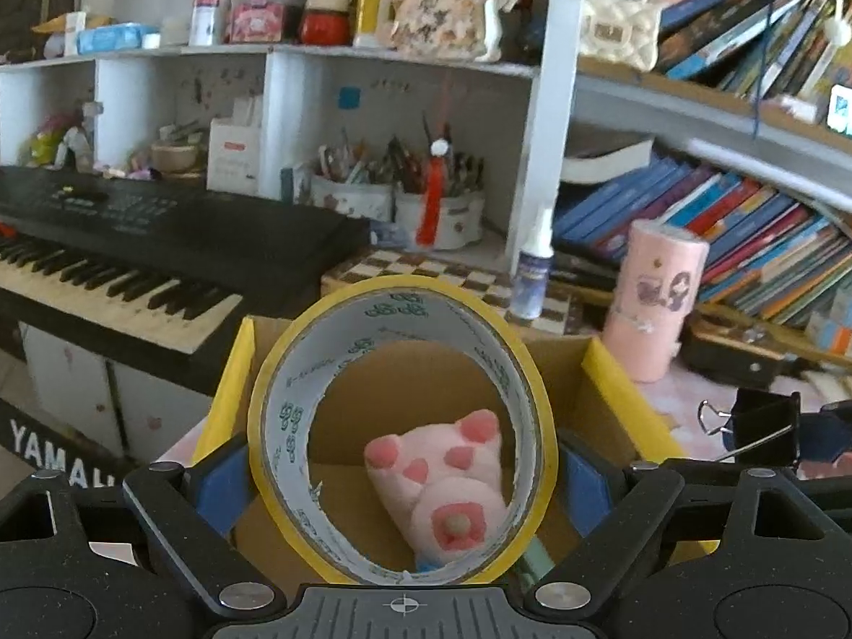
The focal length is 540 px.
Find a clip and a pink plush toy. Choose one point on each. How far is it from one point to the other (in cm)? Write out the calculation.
Clip: at (758, 413), depth ≈ 15.6 cm
Pink plush toy: at (441, 485), depth ≈ 28.9 cm
Gap in the image plane ≈ 12.0 cm
Depth gap = 28.9 - 15.6 = 13.3 cm
Distance = sqrt(gap in the image plane^2 + depth gap^2) = sqrt(12.0^2 + 13.3^2) = 17.9 cm
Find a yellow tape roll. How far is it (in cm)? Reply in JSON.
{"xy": [289, 409], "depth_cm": 14.6}
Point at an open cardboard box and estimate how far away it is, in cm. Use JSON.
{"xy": [609, 380], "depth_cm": 32.5}
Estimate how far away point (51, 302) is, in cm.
53.9
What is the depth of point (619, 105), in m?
0.778
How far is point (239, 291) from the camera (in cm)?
58.9
